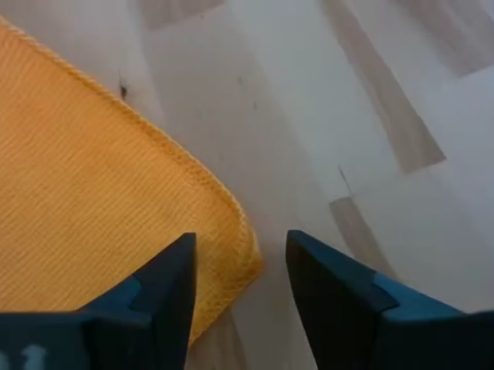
Find the left/right offset of the orange towel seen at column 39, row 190 relative to the tips of the gripper. Answer in centimeters.
Answer: 7.4 cm left
The orange towel is how far from the camera? Answer in centimeters.
Answer: 12.5 cm
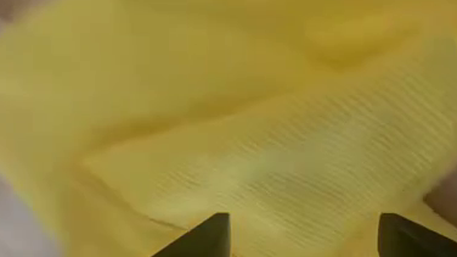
Find the left/right offset of the yellow towel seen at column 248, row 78 relative to the tips of the gripper. Answer in centimeters.
Answer: 1.7 cm left
The yellow towel is how far from the camera? Answer in centimeters.
Answer: 13.5 cm
